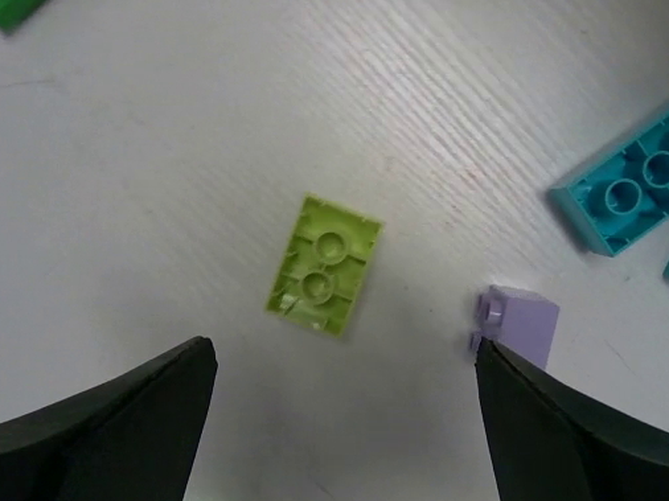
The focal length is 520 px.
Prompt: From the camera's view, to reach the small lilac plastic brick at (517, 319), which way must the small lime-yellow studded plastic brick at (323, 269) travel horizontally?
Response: right

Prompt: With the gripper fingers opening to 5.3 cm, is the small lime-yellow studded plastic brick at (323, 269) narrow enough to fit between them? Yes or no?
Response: Yes

